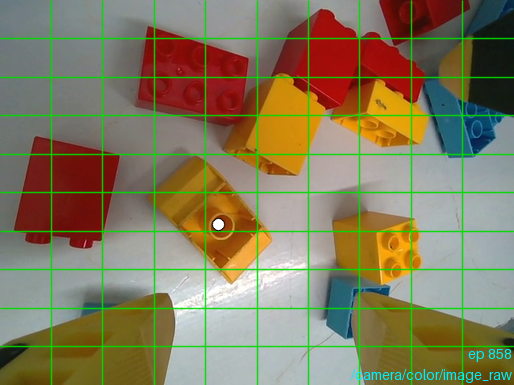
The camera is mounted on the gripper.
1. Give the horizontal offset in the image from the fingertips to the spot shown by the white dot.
2.1 centimetres to the left
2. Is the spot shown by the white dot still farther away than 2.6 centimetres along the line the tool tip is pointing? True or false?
True
